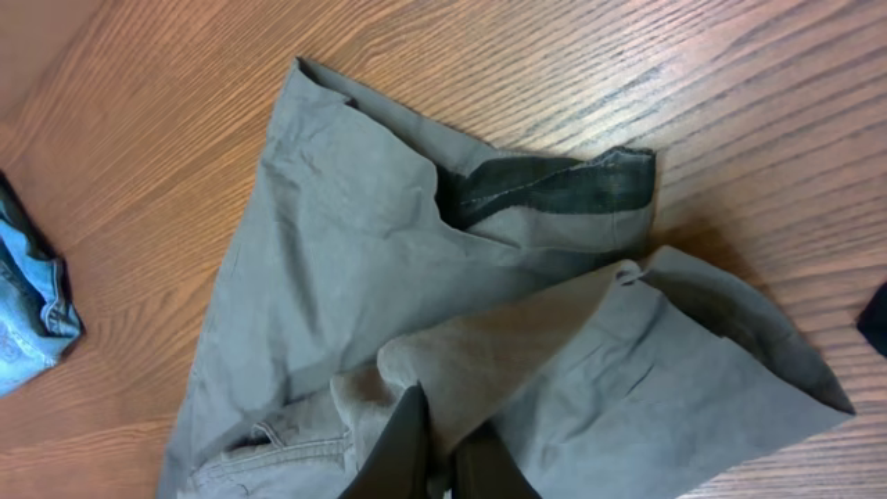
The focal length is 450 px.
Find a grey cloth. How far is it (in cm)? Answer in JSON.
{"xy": [642, 374], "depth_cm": 21.4}
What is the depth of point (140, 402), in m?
0.499
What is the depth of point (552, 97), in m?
0.250
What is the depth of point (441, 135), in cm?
28.3
